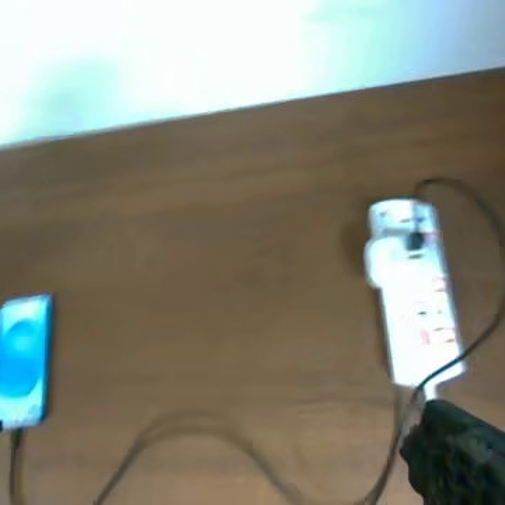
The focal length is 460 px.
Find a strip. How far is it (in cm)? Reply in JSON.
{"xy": [413, 286], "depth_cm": 48.6}
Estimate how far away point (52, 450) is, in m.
0.527
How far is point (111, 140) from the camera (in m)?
0.696
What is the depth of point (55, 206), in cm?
66.9
